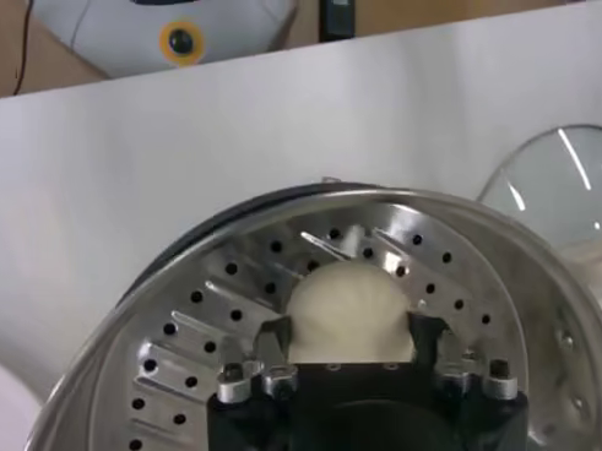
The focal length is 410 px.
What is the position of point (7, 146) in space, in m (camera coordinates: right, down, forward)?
(-0.235, -0.063, 0.344)

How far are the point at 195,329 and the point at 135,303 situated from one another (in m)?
0.078

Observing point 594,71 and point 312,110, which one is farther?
point 594,71

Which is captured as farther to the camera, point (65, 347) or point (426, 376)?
point (65, 347)

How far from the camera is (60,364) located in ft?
1.193

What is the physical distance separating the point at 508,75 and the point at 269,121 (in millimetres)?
259

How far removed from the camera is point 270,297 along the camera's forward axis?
0.237 m

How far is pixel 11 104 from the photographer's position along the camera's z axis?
0.342 m

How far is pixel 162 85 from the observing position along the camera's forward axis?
360 millimetres

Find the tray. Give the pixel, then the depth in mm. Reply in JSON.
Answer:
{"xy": [209, 331], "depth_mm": 233}

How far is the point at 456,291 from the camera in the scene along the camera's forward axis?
0.257 metres

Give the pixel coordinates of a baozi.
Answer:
(350, 300)

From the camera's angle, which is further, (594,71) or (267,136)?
(594,71)

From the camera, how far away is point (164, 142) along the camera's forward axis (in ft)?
1.193

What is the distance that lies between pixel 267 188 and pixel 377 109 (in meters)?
0.132

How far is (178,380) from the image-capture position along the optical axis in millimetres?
234

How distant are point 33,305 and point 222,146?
209mm

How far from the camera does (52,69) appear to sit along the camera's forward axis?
0.946 metres

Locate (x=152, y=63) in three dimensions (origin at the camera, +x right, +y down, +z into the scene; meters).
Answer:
(-0.295, -0.324, 0.836)
